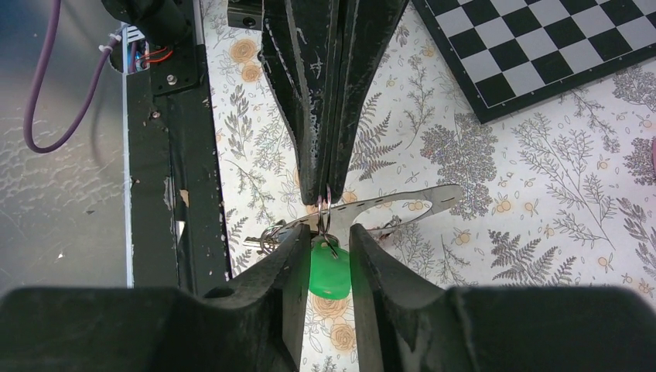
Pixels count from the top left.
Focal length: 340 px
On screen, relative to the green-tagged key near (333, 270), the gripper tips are higher.
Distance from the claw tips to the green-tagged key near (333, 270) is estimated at 3 cm.
